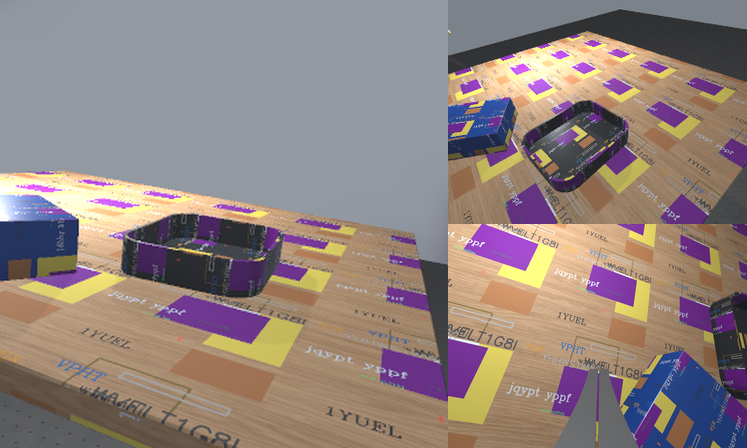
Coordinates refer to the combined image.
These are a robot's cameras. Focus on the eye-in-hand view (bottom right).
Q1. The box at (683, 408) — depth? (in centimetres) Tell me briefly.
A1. The distance from the camera to the box at (683, 408) is 18.5 centimetres.

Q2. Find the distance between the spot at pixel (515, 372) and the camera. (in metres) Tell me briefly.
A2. The z-distance from the camera to the spot at pixel (515, 372) is 0.212 metres.

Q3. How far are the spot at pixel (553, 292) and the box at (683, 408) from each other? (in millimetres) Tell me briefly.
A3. The estimated distance from the box at (683, 408) to the spot at pixel (553, 292) is 286 millimetres.

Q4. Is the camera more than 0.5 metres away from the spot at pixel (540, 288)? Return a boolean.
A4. false

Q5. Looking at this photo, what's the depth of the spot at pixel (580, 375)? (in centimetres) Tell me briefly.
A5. From the lens, the spot at pixel (580, 375) is about 23.4 centimetres away.

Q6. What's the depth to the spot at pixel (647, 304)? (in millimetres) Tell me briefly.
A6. The distance from the camera to the spot at pixel (647, 304) is 312 millimetres.

